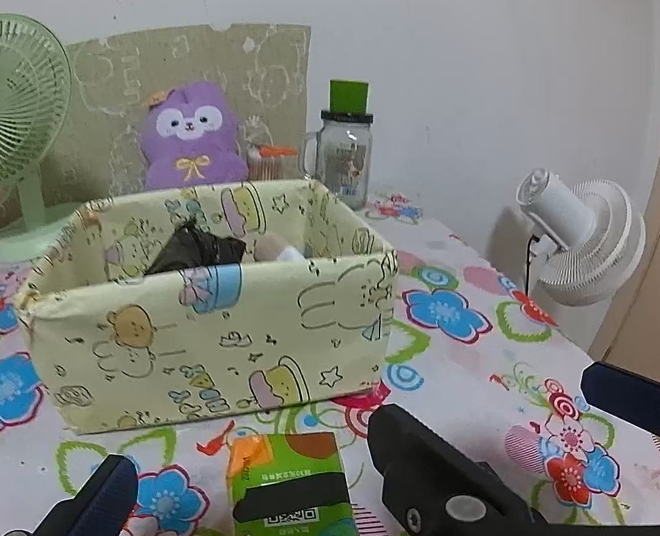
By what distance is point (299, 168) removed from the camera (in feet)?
1.90

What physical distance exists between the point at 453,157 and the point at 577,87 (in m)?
0.42

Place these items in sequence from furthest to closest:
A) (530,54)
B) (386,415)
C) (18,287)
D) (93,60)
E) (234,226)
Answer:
(530,54), (93,60), (18,287), (234,226), (386,415)

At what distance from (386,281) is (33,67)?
420mm

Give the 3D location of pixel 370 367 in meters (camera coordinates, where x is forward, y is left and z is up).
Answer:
(0.227, -0.025, -0.059)

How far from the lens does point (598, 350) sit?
44.49 inches

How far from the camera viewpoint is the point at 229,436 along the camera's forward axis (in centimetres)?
20.1

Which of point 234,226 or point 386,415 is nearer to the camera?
point 386,415

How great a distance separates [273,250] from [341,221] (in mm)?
58

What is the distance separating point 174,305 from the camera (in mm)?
164

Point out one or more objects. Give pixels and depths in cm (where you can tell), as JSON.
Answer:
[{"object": "green tissue pack", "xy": [295, 505], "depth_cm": 14.5}, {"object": "purple plush toy", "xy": [190, 139], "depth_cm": 48.4}, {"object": "white fan", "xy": [578, 233], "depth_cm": 65.9}, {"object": "yellow cartoon-print fabric box", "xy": [210, 342], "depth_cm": 18.1}, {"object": "crumpled black bag", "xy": [196, 250], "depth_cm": 25.0}, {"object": "glass jar", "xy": [347, 156]}]

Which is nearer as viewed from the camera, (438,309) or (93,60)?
(438,309)

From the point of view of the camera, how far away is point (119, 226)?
280mm

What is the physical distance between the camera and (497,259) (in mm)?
896

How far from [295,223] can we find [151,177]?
10.77 inches

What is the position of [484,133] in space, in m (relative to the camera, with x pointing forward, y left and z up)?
(0.733, -0.316, 0.287)

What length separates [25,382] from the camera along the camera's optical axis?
21.8cm

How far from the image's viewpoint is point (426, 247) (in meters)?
0.47
